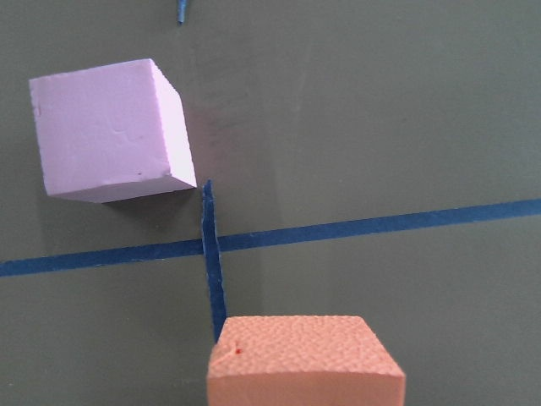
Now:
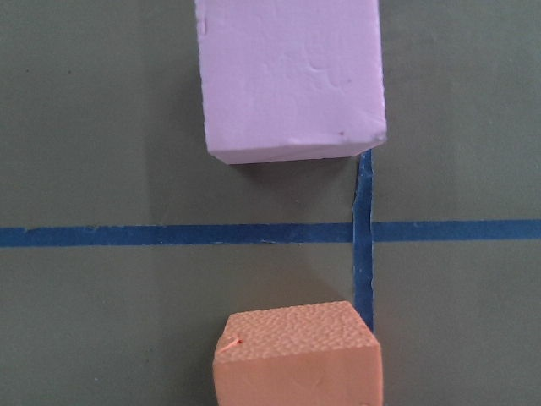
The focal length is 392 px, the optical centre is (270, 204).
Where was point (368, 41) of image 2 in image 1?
[151, 108]
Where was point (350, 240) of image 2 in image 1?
[201, 252]
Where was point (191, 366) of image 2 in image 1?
[84, 367]
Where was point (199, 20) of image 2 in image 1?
[34, 107]
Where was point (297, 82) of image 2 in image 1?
[105, 142]
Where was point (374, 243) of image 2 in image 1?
[221, 252]
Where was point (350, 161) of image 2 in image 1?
[195, 191]
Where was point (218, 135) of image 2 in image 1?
[53, 184]
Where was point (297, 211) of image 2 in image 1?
[157, 234]
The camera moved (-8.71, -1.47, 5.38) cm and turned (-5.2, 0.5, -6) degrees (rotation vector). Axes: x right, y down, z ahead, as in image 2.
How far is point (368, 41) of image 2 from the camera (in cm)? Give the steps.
Same point in image 1: (151, 108)
Lens distortion: small
With the camera's turn undone = (151, 108) rotated by (5.2, -0.5, 6) degrees = (157, 56)
Disparity in x = 157 - 368 = -211 px
Pixels from centre = 157 - 270 = -113 px
Depth = (focal length × move right - pixels from centre × move ahead) / disparity = (392 × (-8.71) - (-113) × 5.38) / (-211) = (-3414.32 - (-607.94)) / (-211) = -2806.38 / (-211) = 13.3 cm
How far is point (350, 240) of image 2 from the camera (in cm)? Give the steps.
Same point in image 1: (201, 252)
Lens distortion: small
With the camera's turn undone = (201, 252) rotated by (5.2, -0.5, 6) degrees = (195, 209)
Disparity in x = 195 - 350 = -155 px
Pixels from centre = 195 - 270 = -75 px
Depth = (focal length × move right - pixels from centre × move ahead) / disparity = (392 × (-8.71) - (-75) × 5.38) / (-155) = (-3414.32 - (-403.5)) / (-155) = -3010.82 / (-155) = 19.4 cm
